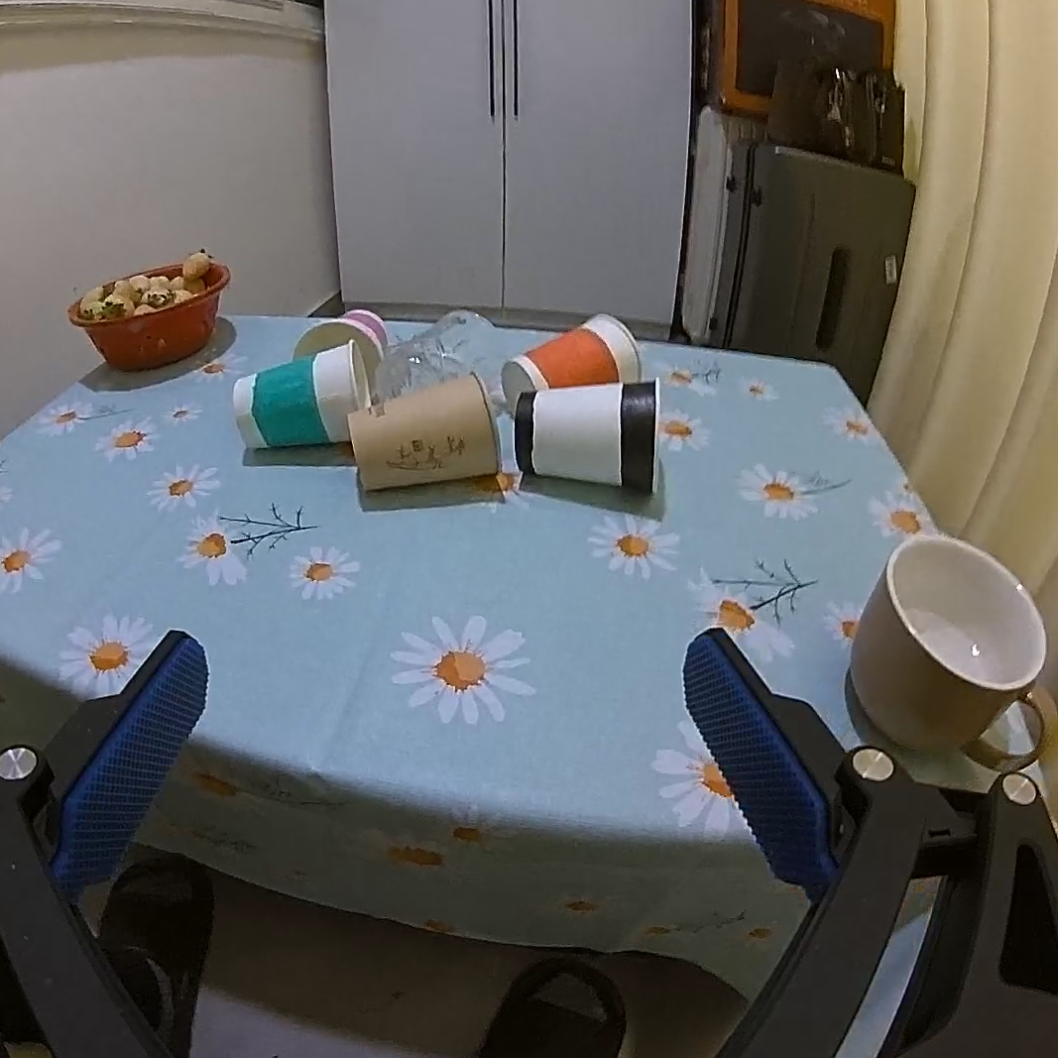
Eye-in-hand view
Would the white wardrobe at pixel (499,61) lead if the brown cup at pixel (423,445) and the white wardrobe at pixel (499,61) got reeled in toward the camera together?
Options: no | yes

no

Which horizontal direction in the image must a gripper holding the orange cup at pixel (571,354) go to deliver it to the teal-banded cup at pixel (300,406), right or left?
Options: right | left

left

A caption banner slides in from one edge of the photo. From which edge, bottom or top, must it come to cover the black-and-white cup at pixel (587,432) before the white wardrobe at pixel (499,61)?
Options: bottom | top

bottom

If the photo were rotated 180 degrees, which side of the brown cup at pixel (423,445) would the black-and-white cup at pixel (587,432) be on, left or right?
Options: right | left

left

To list the teal-banded cup at pixel (300,406) ahead of the orange cup at pixel (571,354) when naming things across the image from one edge to the other, which edge, left or right, do you begin at?
Options: right | left

left

Which of the white wardrobe at pixel (499,61) or the teal-banded cup at pixel (300,406) would a wiper moving downward from the image's top border reach sooner?
Options: the white wardrobe | the teal-banded cup

the white wardrobe

